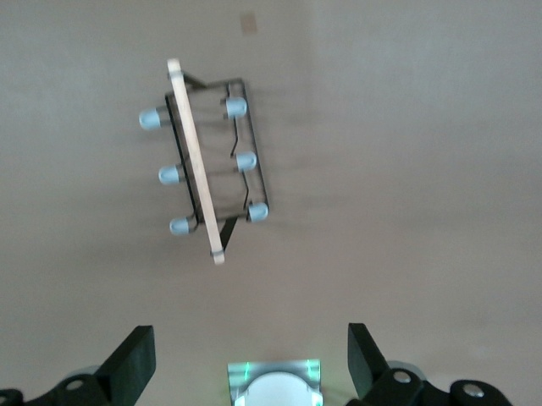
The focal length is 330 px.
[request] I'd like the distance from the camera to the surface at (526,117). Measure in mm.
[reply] 552mm
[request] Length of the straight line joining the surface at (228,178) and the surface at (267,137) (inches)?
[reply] 3.9in
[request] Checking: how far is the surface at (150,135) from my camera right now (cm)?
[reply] 55.6cm
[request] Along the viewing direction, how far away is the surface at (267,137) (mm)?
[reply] 559mm
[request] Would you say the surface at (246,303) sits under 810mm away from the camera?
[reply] Yes
